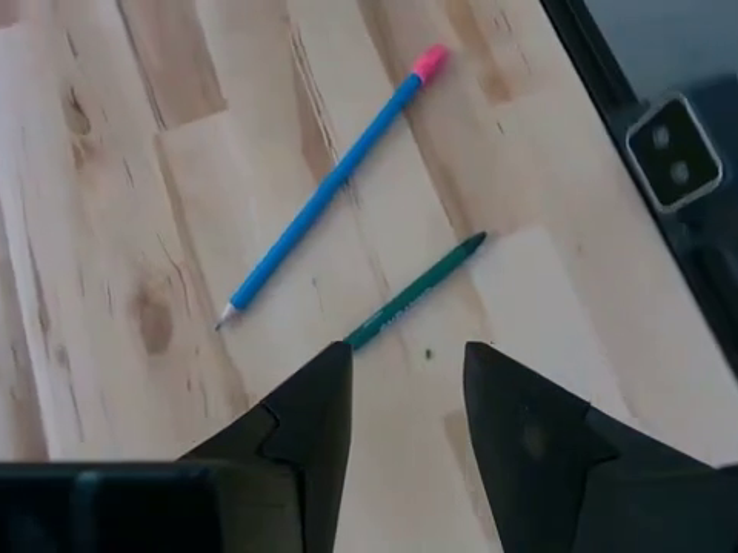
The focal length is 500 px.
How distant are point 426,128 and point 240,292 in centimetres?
12.8

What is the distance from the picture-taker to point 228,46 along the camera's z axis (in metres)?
0.283

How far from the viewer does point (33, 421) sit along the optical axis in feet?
0.793

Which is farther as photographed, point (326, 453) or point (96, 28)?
point (96, 28)

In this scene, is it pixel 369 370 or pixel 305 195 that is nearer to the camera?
pixel 369 370

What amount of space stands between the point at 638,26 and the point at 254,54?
21.5cm

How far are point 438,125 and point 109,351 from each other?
8.01 inches

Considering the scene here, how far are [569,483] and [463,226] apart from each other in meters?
0.195

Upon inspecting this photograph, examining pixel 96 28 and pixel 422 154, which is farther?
pixel 96 28

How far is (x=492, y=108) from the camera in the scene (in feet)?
0.862

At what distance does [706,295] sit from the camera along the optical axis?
23.4 centimetres

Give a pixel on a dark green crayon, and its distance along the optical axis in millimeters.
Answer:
(417, 289), 239 millimeters

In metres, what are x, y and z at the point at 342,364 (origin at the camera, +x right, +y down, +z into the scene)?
(-0.005, 0.016, 0.092)

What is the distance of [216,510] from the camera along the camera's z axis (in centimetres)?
3.5

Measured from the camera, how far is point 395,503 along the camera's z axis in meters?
0.222

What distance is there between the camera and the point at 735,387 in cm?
22.4

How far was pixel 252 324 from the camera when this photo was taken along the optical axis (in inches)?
9.65

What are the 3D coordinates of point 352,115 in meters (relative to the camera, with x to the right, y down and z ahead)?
(-0.008, -0.086, 0.267)
